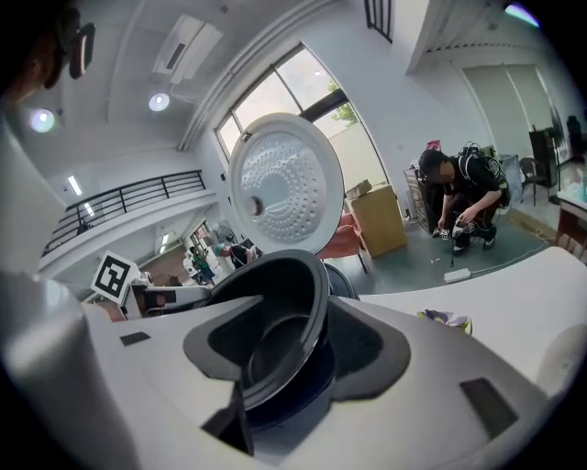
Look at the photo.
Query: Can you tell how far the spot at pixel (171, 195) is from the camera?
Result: roughly 3.41 meters
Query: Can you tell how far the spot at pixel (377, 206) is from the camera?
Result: roughly 1.45 meters
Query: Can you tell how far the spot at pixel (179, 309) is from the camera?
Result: roughly 0.16 meters
